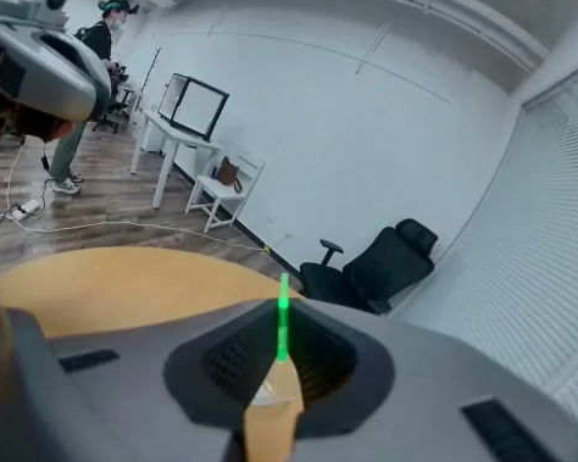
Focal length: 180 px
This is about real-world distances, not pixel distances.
1. How far is the spot at pixel (407, 170) away from the spot at pixel (223, 54)?
About 9.1 ft.
2. camera to the spot at pixel (309, 244) distance pls
About 6.4 ft.
3. Does this frame include the black office chair?
Yes.
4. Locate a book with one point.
Not in this picture.
